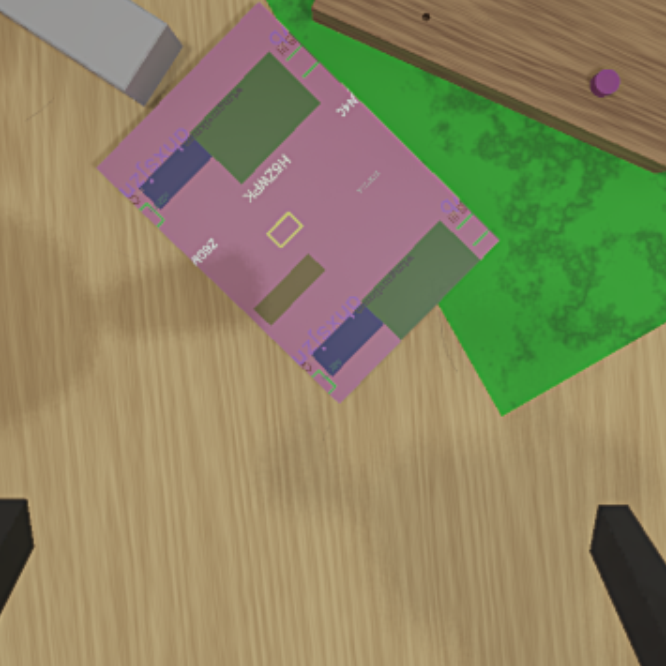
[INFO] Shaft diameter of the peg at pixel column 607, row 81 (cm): 1.2
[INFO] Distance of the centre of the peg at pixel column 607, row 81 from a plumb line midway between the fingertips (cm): 19.8
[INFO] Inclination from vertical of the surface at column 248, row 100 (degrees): 90
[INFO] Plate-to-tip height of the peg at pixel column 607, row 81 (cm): 0.9
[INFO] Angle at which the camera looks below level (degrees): 84
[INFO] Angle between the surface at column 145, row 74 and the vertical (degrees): 1
